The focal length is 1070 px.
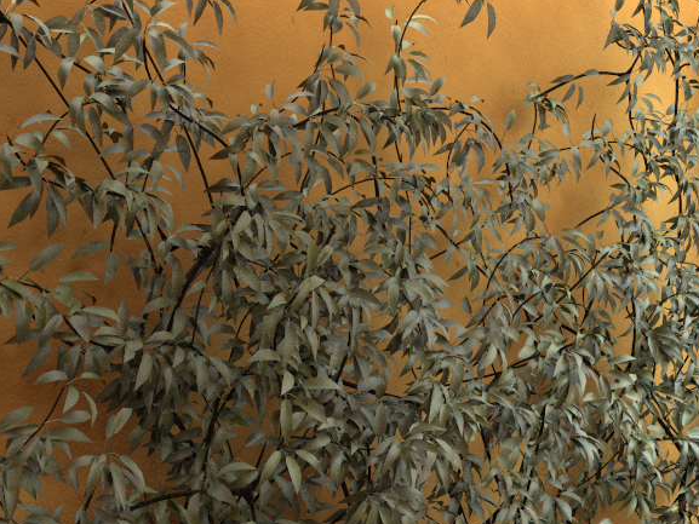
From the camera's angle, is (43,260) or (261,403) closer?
(43,260)

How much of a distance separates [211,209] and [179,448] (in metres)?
0.52

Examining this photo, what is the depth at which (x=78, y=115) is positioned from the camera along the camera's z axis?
2.15 metres

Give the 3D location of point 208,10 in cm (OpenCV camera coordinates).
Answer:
(-33, -60, 262)

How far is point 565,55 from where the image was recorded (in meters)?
3.31

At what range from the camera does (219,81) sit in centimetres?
262

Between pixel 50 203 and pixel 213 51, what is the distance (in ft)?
2.36

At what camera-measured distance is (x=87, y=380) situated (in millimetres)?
2385

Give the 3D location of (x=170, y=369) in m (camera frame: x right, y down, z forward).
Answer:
(-0.35, 0.21, 2.12)

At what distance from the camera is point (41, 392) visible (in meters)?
2.33

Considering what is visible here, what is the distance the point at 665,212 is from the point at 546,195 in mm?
554

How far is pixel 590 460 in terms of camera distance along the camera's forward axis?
2.75 meters

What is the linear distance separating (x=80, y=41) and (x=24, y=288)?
23.3 inches

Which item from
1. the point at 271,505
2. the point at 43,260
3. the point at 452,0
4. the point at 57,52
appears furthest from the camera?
the point at 452,0

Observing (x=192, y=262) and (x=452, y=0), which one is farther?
(x=452, y=0)

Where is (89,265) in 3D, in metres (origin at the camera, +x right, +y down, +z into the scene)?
(-0.57, 0.01, 2.41)

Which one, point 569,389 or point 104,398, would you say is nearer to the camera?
point 104,398

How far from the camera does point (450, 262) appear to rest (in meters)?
2.99

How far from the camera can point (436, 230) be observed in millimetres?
2975

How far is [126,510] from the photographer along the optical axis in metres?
1.93

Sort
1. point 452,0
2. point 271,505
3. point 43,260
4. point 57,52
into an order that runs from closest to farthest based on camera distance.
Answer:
point 43,260 < point 57,52 < point 271,505 < point 452,0

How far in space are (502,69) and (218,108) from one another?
953mm

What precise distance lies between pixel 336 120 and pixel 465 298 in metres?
0.69
